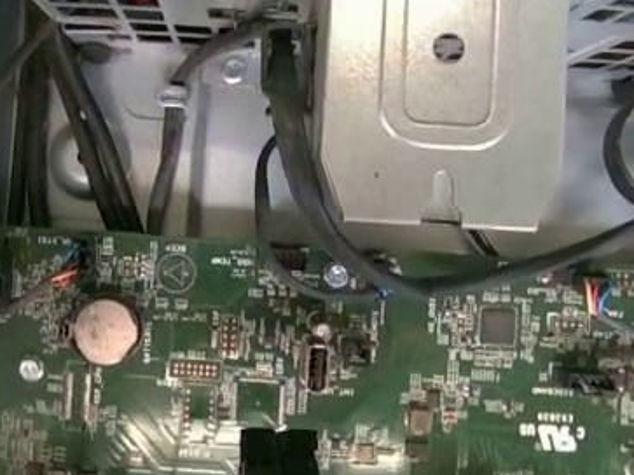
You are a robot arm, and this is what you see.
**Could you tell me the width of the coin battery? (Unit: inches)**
0.9

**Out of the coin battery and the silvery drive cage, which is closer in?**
silvery drive cage

